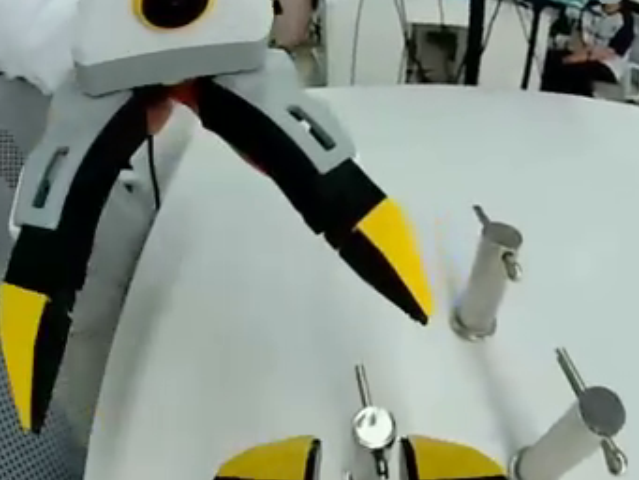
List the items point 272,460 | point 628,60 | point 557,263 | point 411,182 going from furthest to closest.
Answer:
point 628,60
point 411,182
point 557,263
point 272,460

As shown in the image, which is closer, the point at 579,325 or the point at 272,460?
the point at 272,460

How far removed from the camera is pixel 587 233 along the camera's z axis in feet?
0.847

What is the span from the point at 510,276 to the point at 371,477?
0.099 m

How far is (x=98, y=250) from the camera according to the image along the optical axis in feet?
0.808

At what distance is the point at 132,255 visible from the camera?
0.272 meters

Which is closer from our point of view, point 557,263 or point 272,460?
point 272,460

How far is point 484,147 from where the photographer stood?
0.367 metres

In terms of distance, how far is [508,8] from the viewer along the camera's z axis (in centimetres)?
160.2

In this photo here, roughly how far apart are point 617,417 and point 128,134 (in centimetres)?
20.8

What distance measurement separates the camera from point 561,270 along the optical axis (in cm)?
23.1

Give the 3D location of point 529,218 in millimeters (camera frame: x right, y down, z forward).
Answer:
(161, -18, 276)

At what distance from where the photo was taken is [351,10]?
1.843 meters

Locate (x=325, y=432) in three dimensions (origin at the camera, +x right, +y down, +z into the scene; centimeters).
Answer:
(0.2, 8.6, 16.4)

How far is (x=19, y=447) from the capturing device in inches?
5.46

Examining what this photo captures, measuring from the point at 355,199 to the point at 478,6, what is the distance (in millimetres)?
777

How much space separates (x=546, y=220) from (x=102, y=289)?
32.7 centimetres

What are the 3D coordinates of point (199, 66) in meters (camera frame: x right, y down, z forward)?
(-0.047, -0.068, 0.140)

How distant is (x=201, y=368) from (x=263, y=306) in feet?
0.169

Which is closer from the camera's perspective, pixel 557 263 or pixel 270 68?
pixel 270 68

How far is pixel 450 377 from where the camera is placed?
0.590 feet

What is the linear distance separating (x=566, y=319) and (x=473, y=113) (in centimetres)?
31.2

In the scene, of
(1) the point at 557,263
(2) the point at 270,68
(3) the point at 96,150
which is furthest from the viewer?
(1) the point at 557,263
